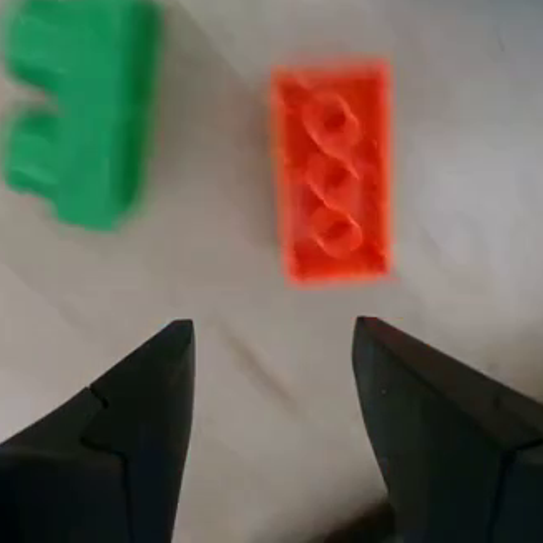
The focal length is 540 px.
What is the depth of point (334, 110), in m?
0.15
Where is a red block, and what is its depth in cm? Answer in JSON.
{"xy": [332, 170], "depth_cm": 15.6}
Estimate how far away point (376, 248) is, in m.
0.16
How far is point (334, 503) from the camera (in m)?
0.23
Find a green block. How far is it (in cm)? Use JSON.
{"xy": [80, 103], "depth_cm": 14.0}
